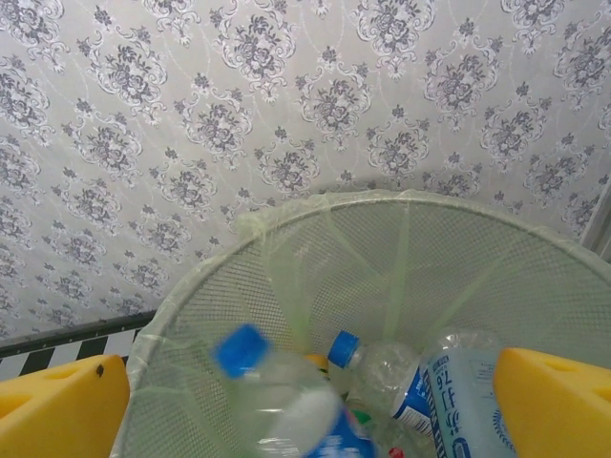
Prompt: To point the jaws dead-on at the blue-capped bottle at x=389, y=384, how much should they move horizontally and vertically in the tool frame? Roughly is fine.
Response: Right 7 centimeters, down 18 centimeters

Prompt: Tell me the sideways offset of the blue cap at x=345, y=345 relative to the end effector. Roughly is fine.
Response: Right 3 centimeters

Prompt: How far forward of the tool tip is the blue-capped bottle at x=389, y=384, along the tool axis? Roughly is fine.
Response: Around 16 centimeters

Prompt: 30 centimeters forward along the gripper axis — would that still leave it short of the blue cap at x=345, y=345? (yes/no)
Response: No

